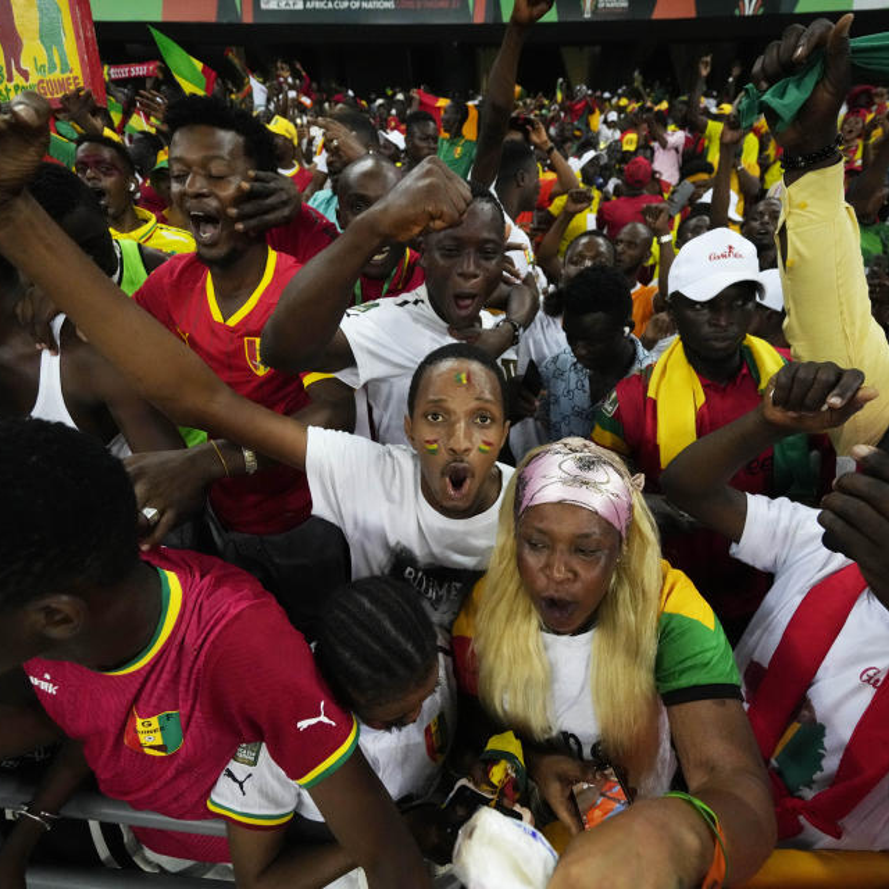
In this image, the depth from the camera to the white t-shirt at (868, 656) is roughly 107.2 centimetres.
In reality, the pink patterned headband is 9.8 centimetres wide.
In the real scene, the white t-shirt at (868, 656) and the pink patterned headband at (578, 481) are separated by 48.9 centimetres, point to point.
